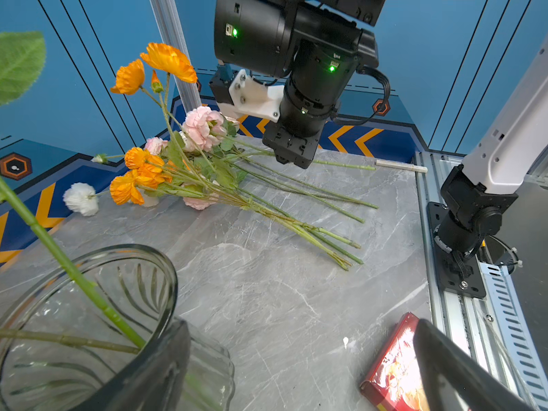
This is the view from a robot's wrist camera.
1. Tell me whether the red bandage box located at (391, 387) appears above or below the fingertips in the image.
below
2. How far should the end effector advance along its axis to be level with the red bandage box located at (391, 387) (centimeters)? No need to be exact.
8
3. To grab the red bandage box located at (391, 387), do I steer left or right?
right
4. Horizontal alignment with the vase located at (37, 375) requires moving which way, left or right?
left
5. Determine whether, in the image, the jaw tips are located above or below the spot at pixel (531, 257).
below
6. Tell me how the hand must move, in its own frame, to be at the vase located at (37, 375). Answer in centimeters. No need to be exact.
left by 15; down by 6; forward by 2
